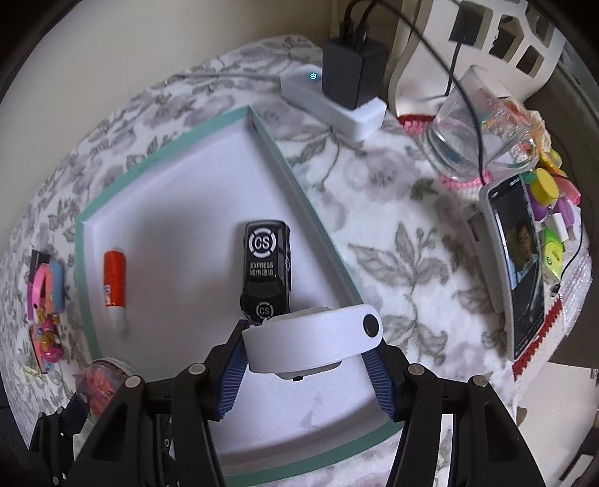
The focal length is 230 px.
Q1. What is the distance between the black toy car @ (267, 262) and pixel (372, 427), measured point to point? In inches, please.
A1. 5.7in

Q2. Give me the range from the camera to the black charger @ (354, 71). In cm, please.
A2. 12.8cm

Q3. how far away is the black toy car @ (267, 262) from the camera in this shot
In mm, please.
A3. 142mm

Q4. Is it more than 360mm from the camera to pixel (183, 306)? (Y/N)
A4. N

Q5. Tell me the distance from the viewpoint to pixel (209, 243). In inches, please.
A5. 6.9in

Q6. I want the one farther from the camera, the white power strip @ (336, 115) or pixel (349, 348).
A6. The white power strip @ (336, 115)

